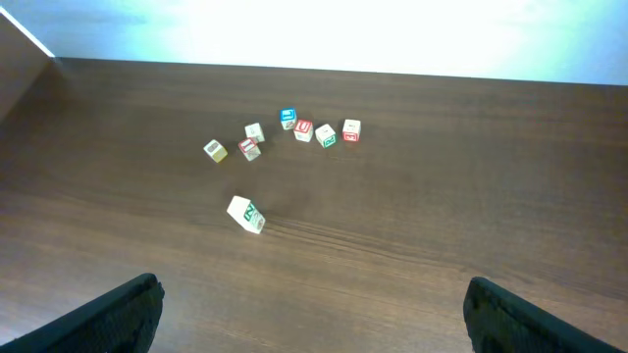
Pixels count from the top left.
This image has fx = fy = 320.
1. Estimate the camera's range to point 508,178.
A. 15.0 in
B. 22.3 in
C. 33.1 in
B. 22.3 in
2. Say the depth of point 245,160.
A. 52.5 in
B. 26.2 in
B. 26.2 in
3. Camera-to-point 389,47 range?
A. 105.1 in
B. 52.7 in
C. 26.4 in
C. 26.4 in
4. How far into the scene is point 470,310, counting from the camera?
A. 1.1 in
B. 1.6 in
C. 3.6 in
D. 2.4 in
C. 3.6 in
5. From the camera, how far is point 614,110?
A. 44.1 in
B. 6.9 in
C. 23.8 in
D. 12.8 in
C. 23.8 in
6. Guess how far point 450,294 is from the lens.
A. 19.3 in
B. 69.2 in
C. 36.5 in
A. 19.3 in
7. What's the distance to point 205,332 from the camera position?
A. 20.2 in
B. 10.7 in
A. 20.2 in
